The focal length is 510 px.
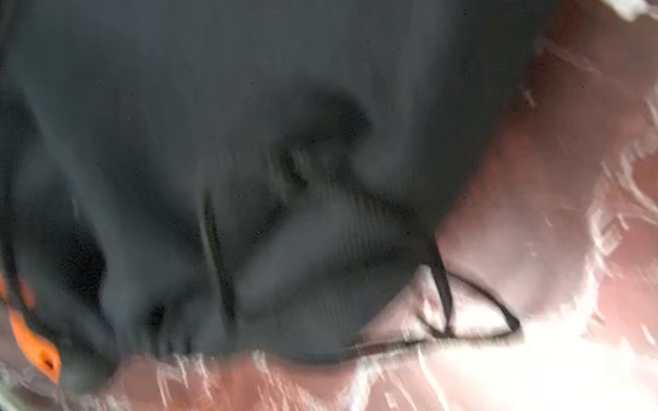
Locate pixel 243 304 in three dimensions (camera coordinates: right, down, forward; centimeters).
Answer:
(-1.9, 2.2, 12.6)

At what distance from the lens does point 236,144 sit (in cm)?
12.1

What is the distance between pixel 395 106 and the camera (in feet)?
0.33

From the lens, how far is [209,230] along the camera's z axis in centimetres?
12.2

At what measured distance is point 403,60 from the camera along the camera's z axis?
0.325ft

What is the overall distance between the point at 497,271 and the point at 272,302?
8.1 cm

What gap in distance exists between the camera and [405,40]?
9.8 centimetres

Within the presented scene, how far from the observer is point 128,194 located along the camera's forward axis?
0.13 meters

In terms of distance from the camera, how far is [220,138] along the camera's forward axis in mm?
123

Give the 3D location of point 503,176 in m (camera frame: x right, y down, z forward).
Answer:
(0.057, -0.009, 0.161)

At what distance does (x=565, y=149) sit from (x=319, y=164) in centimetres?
8.2

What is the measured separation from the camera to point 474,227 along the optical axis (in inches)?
6.65

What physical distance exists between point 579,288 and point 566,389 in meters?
0.03

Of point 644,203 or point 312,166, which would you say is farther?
point 644,203

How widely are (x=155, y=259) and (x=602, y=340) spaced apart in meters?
0.13

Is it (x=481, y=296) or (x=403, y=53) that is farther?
(x=481, y=296)

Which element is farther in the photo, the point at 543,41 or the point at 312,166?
the point at 543,41

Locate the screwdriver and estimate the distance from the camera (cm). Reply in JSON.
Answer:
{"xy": [36, 340], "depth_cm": 27.7}
